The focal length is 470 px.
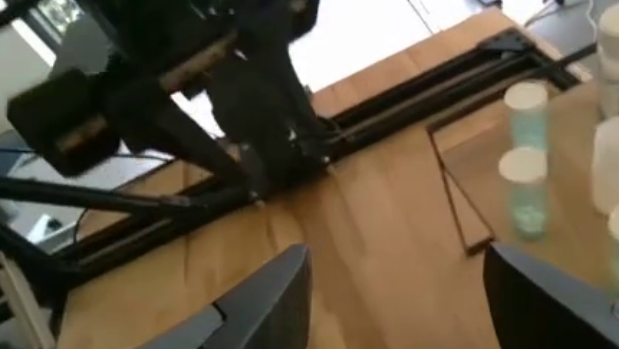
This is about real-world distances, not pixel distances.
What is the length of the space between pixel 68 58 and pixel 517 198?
1.21 metres

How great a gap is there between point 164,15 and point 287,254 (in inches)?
8.39

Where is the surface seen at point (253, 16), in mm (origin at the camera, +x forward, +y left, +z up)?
(294, 34, 98)

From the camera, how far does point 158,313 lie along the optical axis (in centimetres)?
59.4

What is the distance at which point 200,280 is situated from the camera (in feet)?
1.98

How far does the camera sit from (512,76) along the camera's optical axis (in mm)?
616

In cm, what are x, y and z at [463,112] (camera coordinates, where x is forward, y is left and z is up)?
(61.0, -20.9, 8.4)

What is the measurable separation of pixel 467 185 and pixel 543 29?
2.05 meters

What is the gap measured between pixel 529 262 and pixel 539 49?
2.006ft

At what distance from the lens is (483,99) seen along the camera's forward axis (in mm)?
608

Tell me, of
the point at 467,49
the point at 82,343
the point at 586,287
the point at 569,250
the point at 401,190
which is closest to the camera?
the point at 586,287

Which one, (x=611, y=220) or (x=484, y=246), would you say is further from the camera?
(x=484, y=246)

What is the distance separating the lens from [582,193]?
0.30 m

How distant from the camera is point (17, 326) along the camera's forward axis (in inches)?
26.90

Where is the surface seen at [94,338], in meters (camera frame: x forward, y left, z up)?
(0.611, 0.269, -0.207)

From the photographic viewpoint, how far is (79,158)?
26.3 cm

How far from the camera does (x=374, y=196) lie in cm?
57.9

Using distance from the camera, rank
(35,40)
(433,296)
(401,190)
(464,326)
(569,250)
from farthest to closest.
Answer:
1. (35,40)
2. (401,190)
3. (433,296)
4. (464,326)
5. (569,250)

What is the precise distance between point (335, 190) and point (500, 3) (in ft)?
6.95

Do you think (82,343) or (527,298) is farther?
(82,343)

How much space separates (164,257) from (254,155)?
19.3 cm

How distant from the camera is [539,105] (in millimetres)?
285

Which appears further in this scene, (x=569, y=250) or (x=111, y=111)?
(x=569, y=250)
